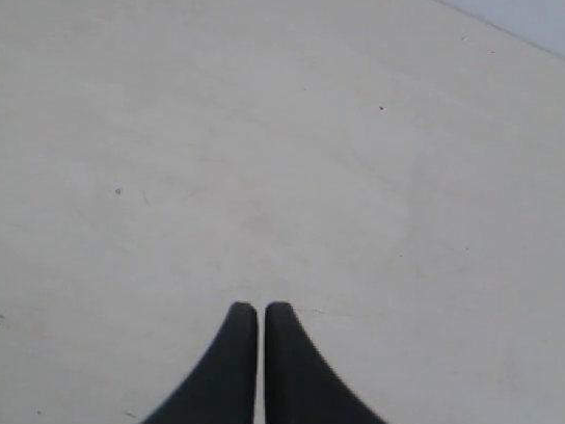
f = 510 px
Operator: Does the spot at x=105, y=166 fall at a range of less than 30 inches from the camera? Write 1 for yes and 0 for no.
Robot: 1
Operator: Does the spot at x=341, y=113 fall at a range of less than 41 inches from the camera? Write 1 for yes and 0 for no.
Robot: 1
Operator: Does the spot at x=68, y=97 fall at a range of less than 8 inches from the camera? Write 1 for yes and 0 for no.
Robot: 0
